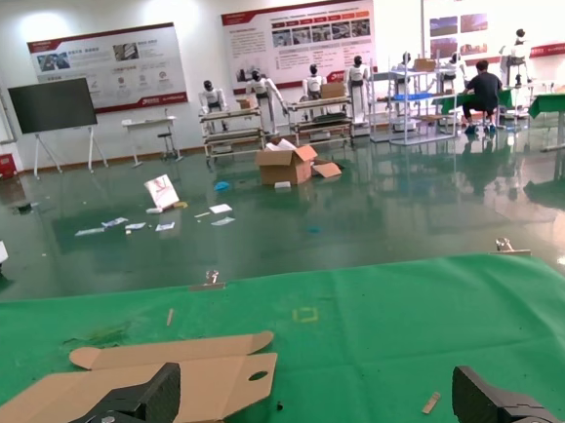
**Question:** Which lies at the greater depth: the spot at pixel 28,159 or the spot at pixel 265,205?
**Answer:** The spot at pixel 28,159

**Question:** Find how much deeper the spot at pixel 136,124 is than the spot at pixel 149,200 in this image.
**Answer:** 2.15 m

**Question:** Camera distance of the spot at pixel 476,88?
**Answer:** 5.59 m

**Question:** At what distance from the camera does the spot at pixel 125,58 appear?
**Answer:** 6.55 m

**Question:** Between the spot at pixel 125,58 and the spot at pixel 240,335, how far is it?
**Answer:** 7.08 m

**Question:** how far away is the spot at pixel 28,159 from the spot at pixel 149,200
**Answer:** 3.60 m

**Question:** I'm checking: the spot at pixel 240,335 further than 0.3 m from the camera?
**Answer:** Yes

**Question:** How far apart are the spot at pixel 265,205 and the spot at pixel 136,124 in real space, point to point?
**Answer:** 3.99 m

